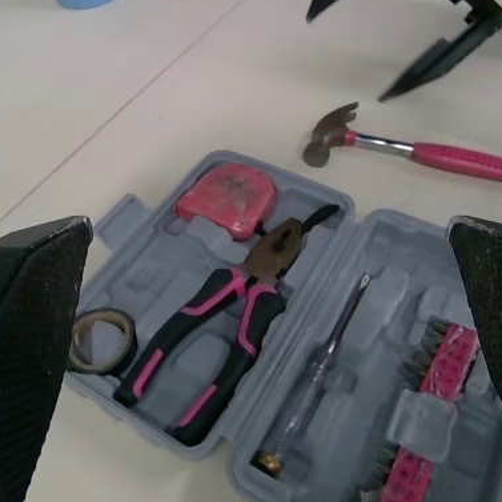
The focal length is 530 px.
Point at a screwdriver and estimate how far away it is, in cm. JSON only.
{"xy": [268, 461], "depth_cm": 25.3}
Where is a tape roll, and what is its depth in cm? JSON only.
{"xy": [113, 317], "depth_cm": 31.7}
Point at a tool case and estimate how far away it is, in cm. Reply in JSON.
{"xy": [369, 410], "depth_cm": 27.2}
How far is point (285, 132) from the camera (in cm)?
44.0
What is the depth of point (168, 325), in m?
0.303
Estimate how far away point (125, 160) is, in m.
0.432
